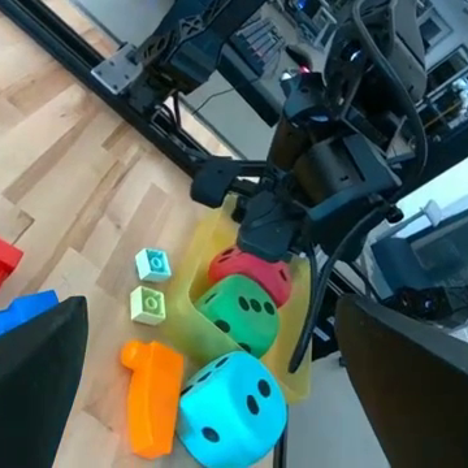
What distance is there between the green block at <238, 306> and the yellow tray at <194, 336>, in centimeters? about 5.6 centimeters
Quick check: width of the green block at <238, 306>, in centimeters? about 8.5 centimeters
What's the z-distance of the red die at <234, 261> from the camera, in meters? about 0.494 meters
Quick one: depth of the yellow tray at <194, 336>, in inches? about 17.3 inches
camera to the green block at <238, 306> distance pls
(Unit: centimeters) about 44.5 centimeters
